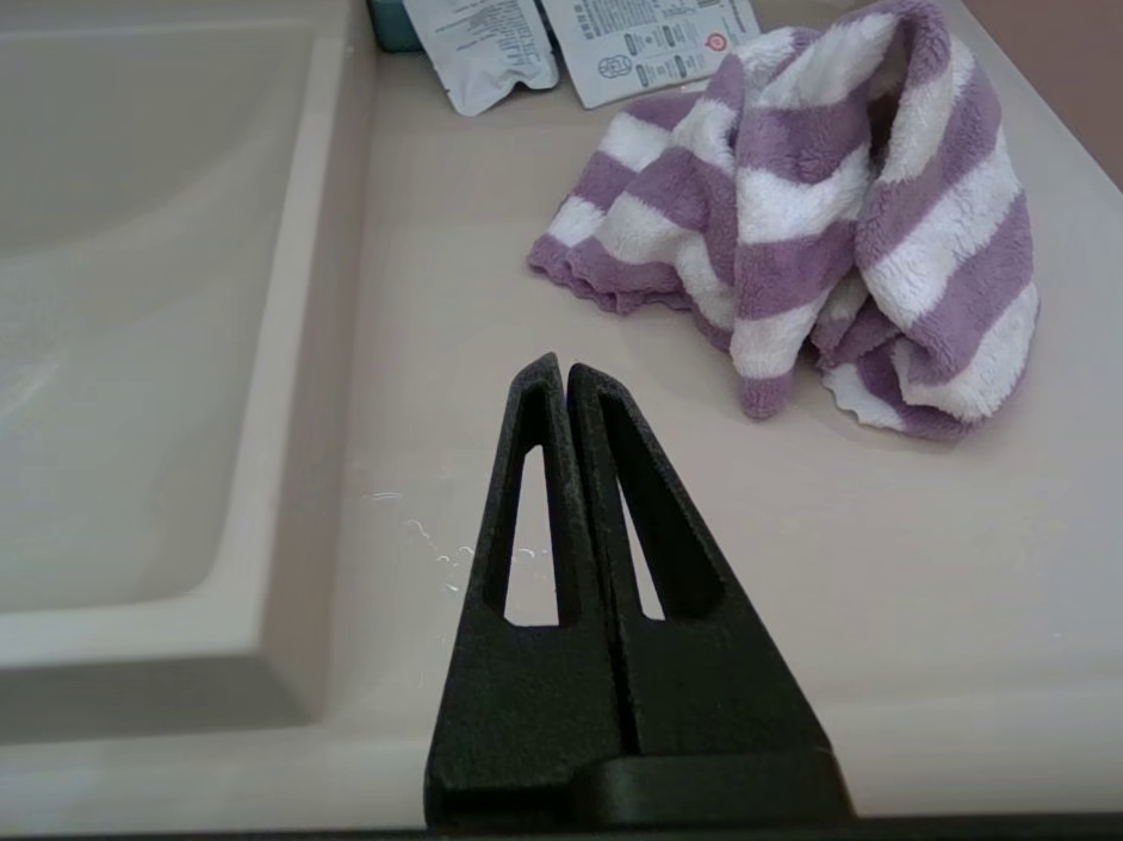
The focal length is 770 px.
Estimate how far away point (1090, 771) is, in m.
0.220
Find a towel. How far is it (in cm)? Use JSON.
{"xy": [823, 210], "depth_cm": 26.2}
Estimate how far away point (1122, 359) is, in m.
0.309
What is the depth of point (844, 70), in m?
0.243
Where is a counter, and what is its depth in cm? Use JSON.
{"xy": [941, 542], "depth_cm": 26.6}
